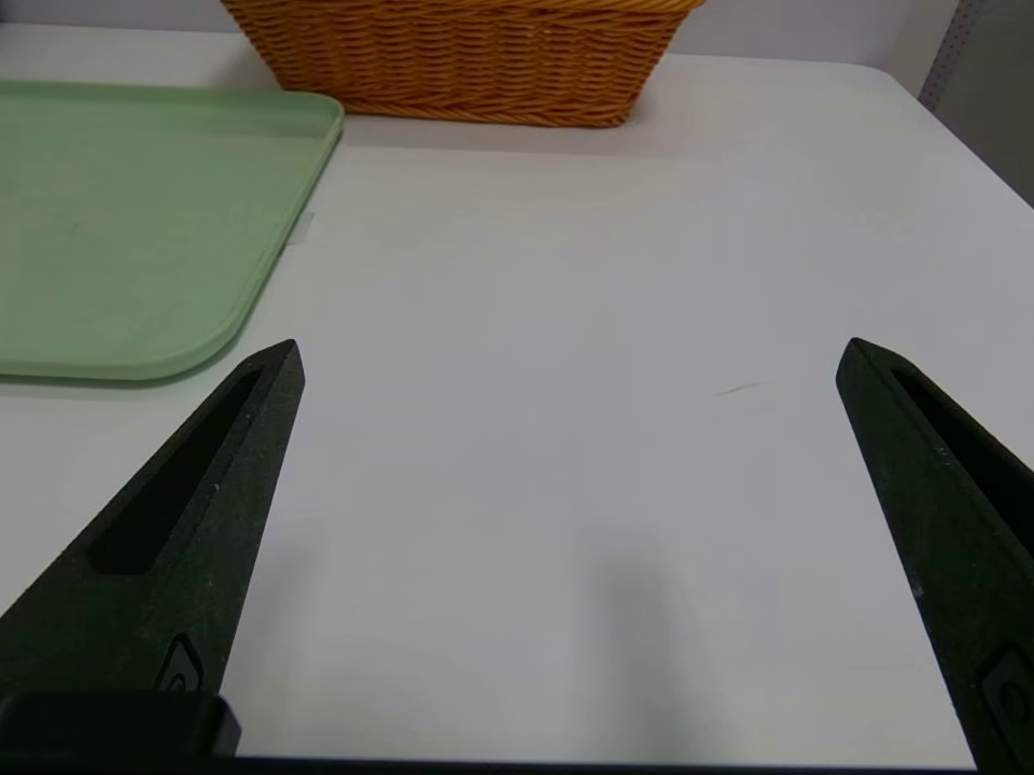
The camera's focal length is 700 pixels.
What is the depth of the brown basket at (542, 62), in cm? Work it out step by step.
Real size ≈ 23.9 cm
Edge pixels: (266, 63), (655, 63)
Apparent size = 655 - 266 = 389 px
Distance from the camera = focal length · real size / apparent size = 700 · 23.9 / 389 = 43.0 cm
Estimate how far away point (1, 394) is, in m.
0.258
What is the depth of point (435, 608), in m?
0.201
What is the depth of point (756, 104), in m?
0.496
